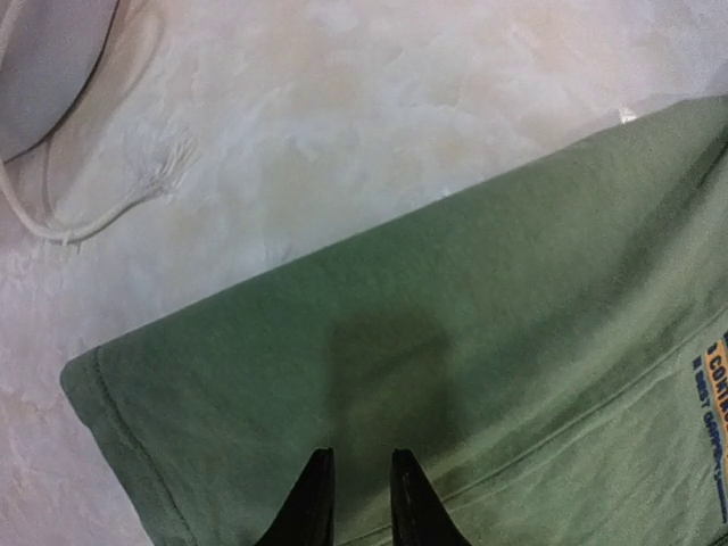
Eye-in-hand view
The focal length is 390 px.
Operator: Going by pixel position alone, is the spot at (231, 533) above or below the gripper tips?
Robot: The spot at (231, 533) appears below the gripper tips in the 2D image.
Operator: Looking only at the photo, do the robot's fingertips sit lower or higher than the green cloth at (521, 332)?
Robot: In the photo, the robot's fingertips appear lower than the green cloth at (521, 332).
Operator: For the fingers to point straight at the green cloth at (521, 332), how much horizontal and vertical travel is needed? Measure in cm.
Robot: You'd go 4.9 cm right and 2.1 cm up.
